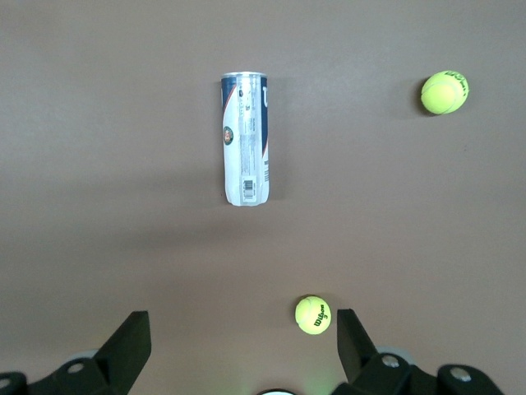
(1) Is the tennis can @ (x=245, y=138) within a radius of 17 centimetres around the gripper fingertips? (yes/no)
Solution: no
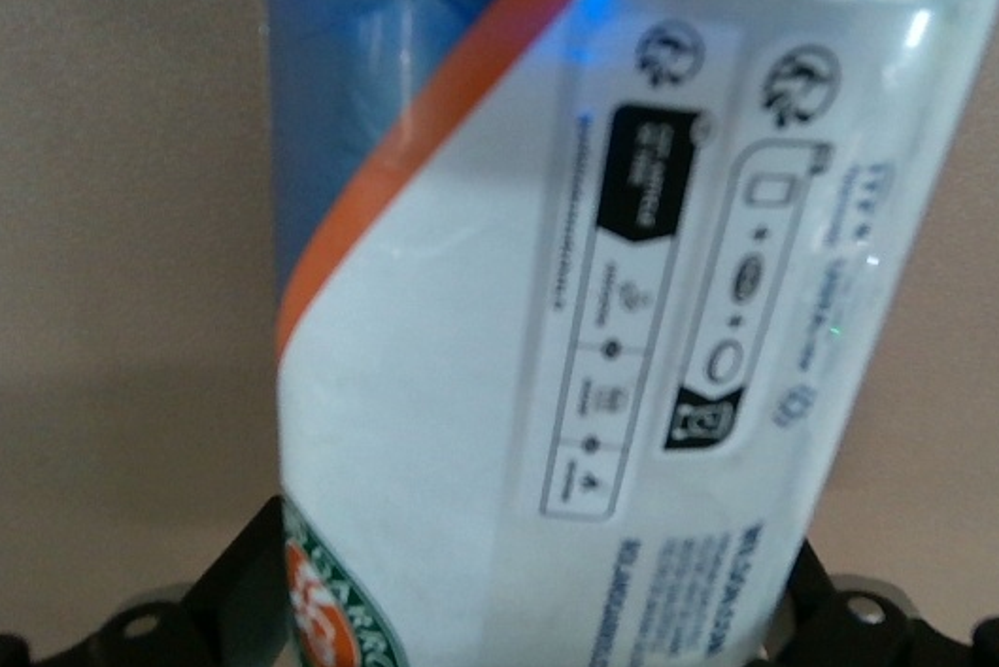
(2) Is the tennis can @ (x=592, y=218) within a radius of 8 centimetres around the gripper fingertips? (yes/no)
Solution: no
